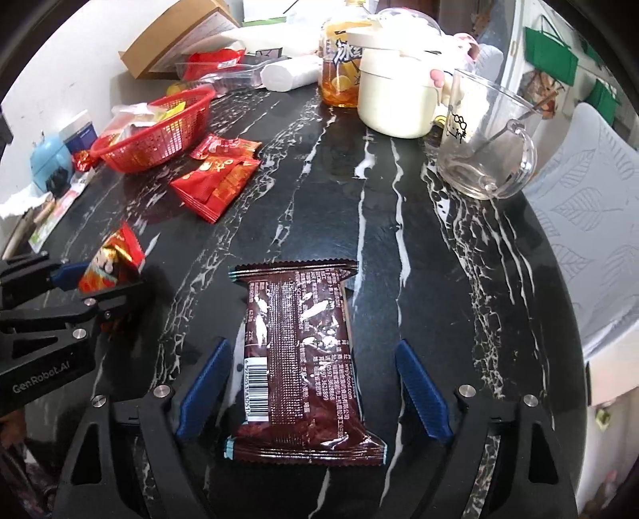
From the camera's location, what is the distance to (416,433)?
94mm

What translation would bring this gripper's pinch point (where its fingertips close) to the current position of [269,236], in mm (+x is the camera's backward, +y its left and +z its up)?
(-33, 31, 61)

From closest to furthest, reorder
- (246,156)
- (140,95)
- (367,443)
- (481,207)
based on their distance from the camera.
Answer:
(367,443)
(481,207)
(246,156)
(140,95)

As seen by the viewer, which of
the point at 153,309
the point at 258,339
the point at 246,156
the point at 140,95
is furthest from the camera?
the point at 140,95

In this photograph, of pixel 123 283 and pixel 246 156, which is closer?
pixel 123 283

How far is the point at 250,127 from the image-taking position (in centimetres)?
26.8

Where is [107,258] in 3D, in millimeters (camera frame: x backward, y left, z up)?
(-110, 126, 9)

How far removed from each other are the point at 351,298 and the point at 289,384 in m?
0.062

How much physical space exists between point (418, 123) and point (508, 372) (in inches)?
10.01

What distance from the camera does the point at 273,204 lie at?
0.589 feet

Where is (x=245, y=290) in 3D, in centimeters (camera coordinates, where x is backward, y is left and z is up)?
(-13.9, 4.0, -1.0)

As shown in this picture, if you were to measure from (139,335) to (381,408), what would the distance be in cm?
14.4

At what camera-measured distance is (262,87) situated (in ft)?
1.243

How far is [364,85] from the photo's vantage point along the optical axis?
214 mm

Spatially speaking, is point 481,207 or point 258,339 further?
point 481,207

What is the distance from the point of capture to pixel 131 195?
20.0cm

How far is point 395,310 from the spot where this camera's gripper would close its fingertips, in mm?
47

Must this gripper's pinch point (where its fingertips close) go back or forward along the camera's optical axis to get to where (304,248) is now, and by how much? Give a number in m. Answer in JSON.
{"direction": "forward", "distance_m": 0.027}

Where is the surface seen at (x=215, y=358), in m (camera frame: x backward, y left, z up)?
(-0.092, 0.041, -0.036)

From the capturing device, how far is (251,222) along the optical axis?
0.169 m

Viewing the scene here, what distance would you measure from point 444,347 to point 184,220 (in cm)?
20.1

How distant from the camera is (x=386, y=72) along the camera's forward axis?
0.177 metres

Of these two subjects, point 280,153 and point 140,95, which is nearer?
point 280,153

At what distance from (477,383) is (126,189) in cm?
35.9

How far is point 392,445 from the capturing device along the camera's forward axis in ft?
0.300

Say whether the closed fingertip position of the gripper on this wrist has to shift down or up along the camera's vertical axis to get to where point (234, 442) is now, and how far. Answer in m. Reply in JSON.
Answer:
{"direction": "down", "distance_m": 0.032}
